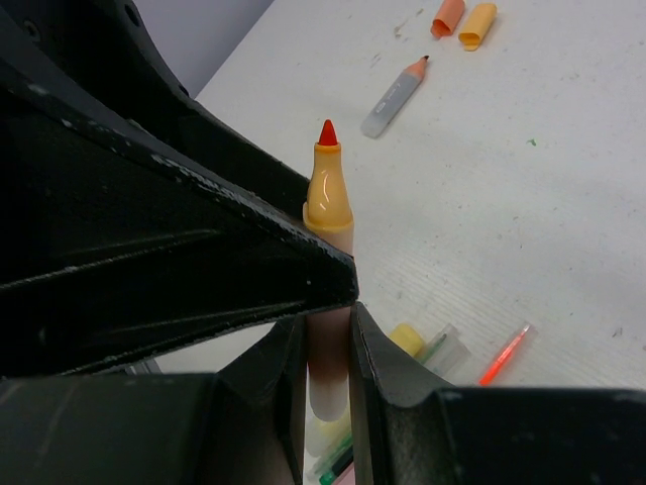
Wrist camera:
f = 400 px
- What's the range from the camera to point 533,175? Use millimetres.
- approximately 305 millimetres
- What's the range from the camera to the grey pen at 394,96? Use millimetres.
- approximately 398 millimetres
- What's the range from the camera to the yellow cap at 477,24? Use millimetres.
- approximately 378 millimetres
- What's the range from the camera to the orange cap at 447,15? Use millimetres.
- approximately 403 millimetres
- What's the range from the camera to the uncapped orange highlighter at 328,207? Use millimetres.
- approximately 104 millimetres
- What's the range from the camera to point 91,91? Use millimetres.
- approximately 130 millimetres
